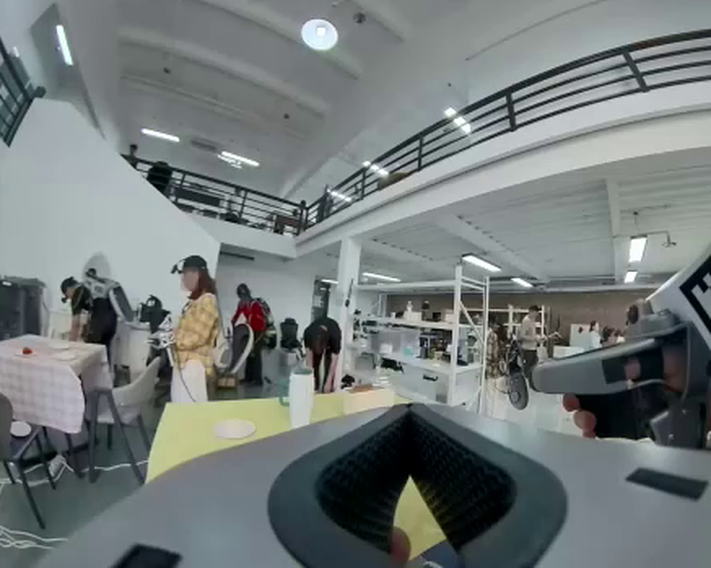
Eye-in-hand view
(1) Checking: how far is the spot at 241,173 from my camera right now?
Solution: 26.9 feet
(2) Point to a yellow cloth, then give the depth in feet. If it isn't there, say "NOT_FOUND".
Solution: 207,433, 2.5 feet
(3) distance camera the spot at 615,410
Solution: 0.4 feet
